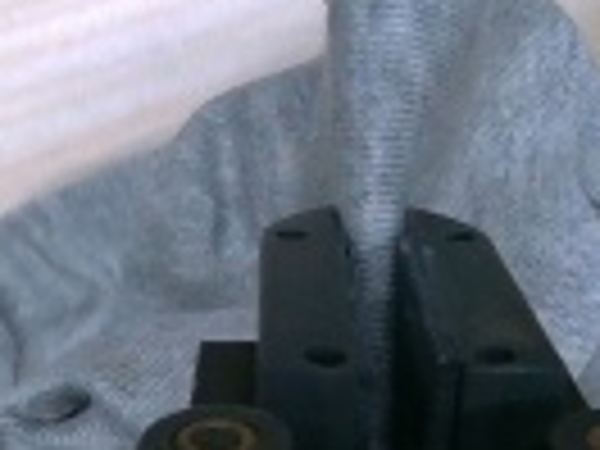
**dist the surface at [156, 88] to the surface at [165, 93]?**
2 millimetres

**the depth at the surface at [84, 115]?
1. 317 millimetres 2. 134 millimetres 3. 489 millimetres 4. 206 millimetres**
4

**Can you tell if the surface at [356, 370] is closer to the camera than the surface at [156, 88]?
1. Yes 2. No**
1

**Of the two, the surface at [415, 275] and the surface at [165, 93], which one is farther back?
1. the surface at [415, 275] 2. the surface at [165, 93]**
2

